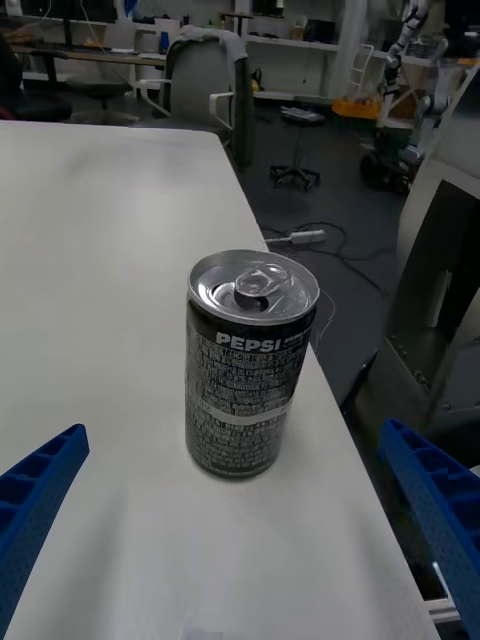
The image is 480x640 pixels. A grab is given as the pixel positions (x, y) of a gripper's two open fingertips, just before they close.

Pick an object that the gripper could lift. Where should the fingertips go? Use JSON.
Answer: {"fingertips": [[162, 328], [330, 349]]}

